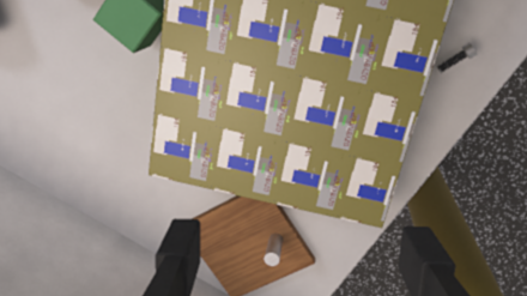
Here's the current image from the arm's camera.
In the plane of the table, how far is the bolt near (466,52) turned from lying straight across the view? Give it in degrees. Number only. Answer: 36
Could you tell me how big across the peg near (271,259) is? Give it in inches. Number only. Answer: 0.6
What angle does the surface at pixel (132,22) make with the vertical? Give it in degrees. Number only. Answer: 90
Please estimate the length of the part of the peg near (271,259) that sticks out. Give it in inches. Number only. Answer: 1.4
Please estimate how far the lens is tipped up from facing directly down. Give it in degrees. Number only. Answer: 23
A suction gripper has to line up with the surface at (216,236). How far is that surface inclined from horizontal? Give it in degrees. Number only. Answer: 0
